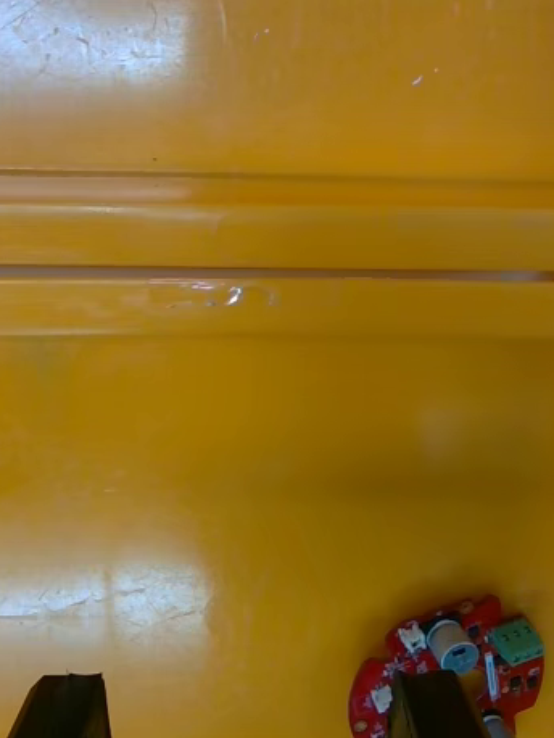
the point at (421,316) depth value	16.2 centimeters
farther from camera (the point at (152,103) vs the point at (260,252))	the point at (152,103)
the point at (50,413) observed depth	22.8 centimeters
